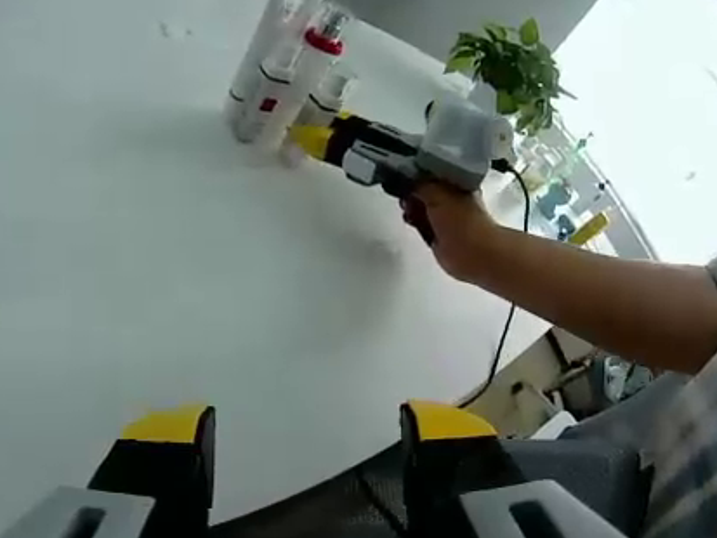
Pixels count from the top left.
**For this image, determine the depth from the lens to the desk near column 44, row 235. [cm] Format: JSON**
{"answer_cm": 18.0}

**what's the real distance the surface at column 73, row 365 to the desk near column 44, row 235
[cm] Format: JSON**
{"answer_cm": 9.7}

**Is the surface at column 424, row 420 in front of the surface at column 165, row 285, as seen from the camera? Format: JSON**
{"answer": true}

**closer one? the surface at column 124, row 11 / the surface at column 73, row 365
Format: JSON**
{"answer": "surface at column 73, row 365"}

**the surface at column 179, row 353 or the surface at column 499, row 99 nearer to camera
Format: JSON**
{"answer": "surface at column 179, row 353"}

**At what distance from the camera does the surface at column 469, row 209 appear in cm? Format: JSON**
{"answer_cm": 31.1}

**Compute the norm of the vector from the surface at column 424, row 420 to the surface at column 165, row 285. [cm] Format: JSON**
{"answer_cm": 19.7}

